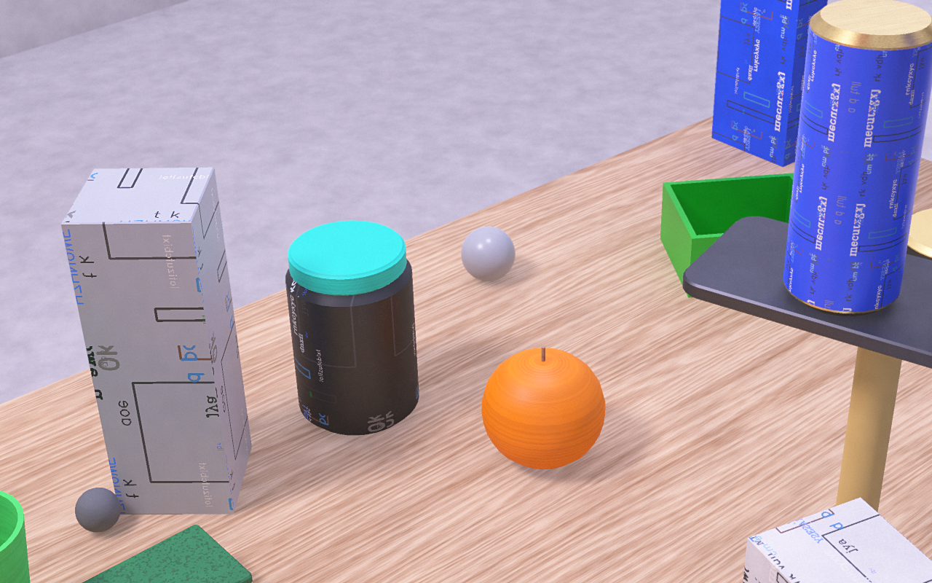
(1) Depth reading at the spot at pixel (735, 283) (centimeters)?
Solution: 65.9 cm
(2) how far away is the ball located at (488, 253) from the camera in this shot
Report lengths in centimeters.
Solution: 106.6 cm
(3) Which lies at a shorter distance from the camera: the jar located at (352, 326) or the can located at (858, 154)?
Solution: the can
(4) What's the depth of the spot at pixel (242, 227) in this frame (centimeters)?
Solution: 273.0 cm
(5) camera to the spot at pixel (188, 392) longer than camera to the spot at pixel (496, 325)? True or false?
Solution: false
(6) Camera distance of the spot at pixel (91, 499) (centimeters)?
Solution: 83.4 cm
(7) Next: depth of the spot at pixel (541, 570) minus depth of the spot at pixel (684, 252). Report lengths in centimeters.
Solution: -25.6 cm
